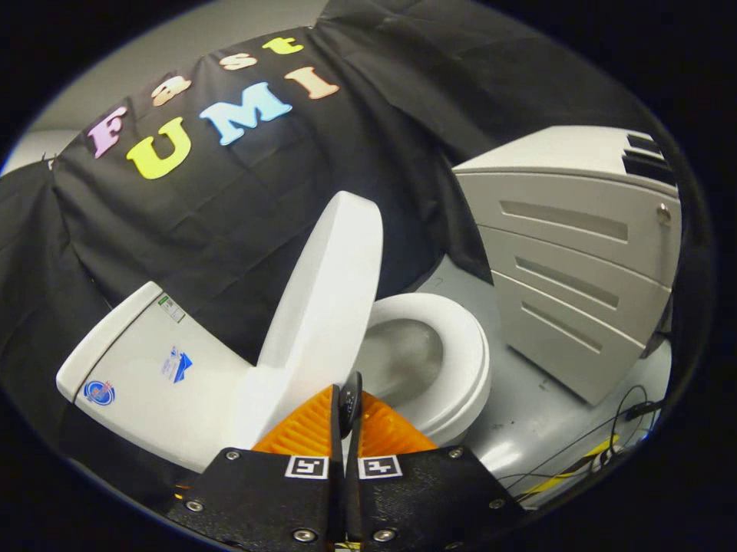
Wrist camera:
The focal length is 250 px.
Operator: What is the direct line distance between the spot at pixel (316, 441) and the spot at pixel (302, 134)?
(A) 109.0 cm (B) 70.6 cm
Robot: A
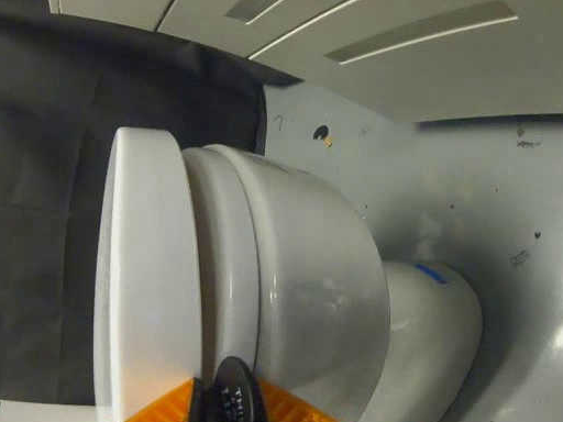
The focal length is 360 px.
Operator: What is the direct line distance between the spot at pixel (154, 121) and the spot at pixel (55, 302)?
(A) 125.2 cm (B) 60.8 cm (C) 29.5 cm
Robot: B
